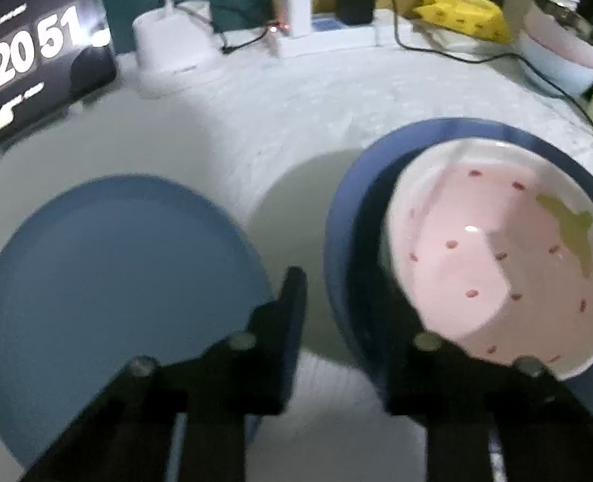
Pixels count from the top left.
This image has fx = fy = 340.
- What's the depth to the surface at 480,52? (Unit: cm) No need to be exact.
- That's 35 centimetres.
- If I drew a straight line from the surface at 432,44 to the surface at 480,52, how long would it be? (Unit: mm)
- My estimate is 69 millimetres.
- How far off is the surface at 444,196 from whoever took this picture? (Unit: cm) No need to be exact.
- Somewhere near 16 centimetres.
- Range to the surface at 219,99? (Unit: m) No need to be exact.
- I'd estimate 0.31 metres.
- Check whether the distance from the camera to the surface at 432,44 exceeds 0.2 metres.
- Yes.
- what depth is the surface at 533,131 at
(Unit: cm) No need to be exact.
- That's 27 centimetres.
